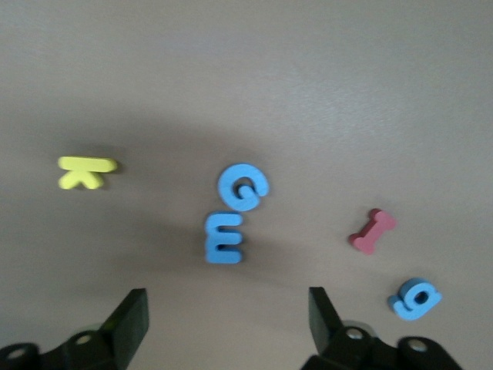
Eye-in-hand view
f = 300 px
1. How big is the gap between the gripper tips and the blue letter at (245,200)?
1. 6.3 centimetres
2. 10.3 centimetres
1. 6.3 centimetres
